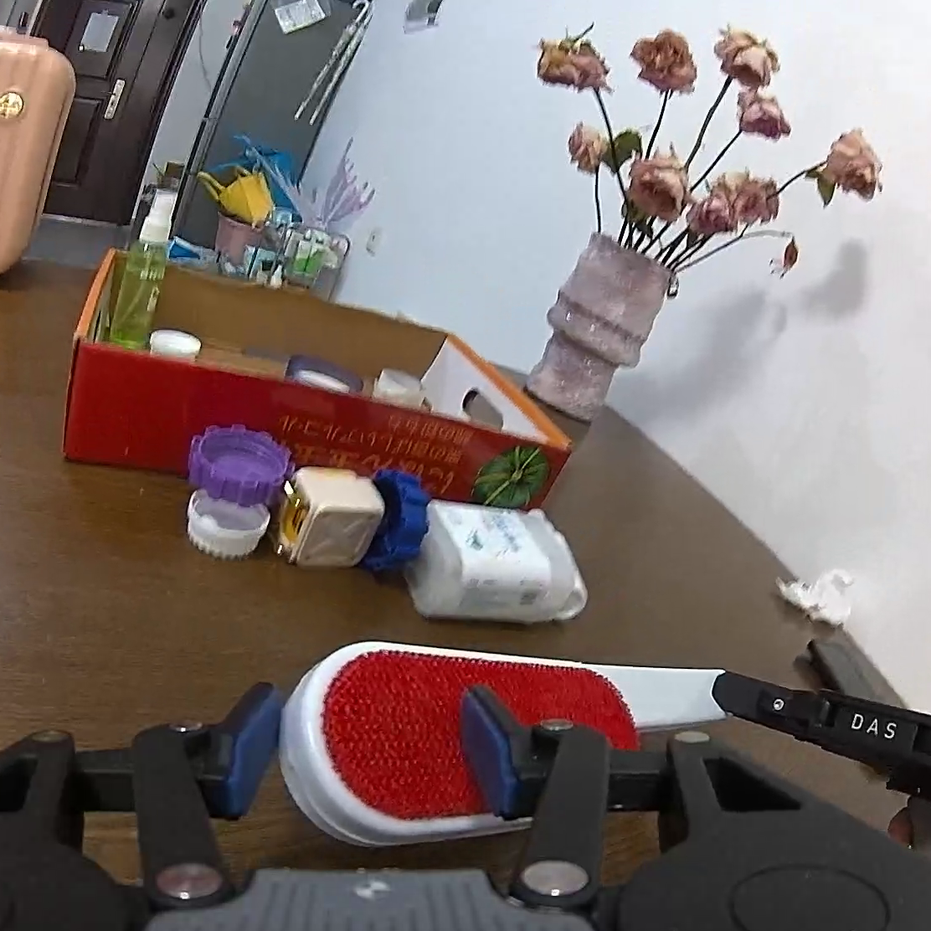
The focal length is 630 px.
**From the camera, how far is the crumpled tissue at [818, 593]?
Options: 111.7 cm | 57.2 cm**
57.2 cm

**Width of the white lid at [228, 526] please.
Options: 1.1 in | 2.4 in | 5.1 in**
1.1 in

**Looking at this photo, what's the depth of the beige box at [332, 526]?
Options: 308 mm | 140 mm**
308 mm

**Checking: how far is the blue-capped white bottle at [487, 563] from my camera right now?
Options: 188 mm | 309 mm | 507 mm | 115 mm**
309 mm

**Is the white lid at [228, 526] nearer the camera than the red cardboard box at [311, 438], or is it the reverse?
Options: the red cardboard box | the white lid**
the white lid

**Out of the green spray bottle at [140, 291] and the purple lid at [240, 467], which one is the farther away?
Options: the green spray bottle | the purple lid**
the green spray bottle

